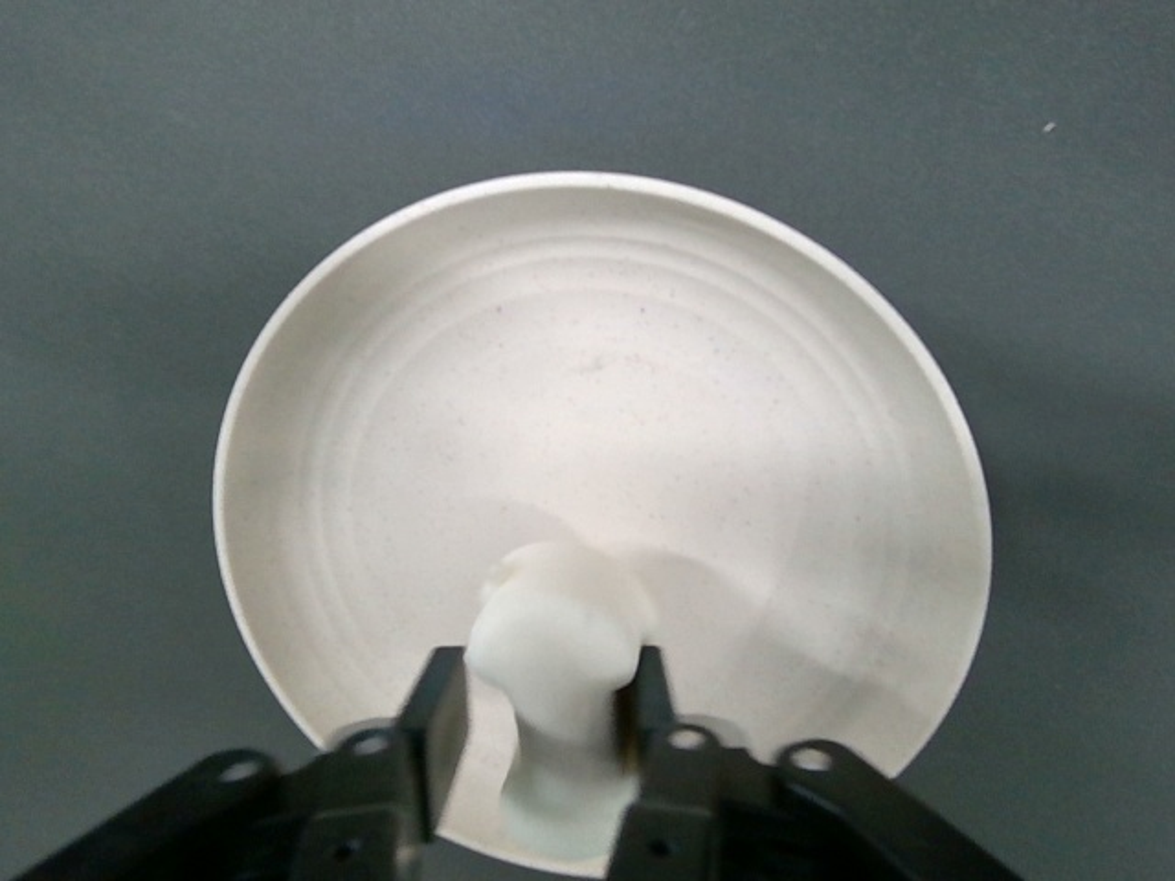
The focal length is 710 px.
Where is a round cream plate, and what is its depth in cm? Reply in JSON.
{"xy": [606, 368], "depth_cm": 18.9}
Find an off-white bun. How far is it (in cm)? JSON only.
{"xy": [551, 643], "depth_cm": 14.1}
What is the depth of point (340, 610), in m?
0.21
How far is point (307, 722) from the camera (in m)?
0.21
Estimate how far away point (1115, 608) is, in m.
0.19
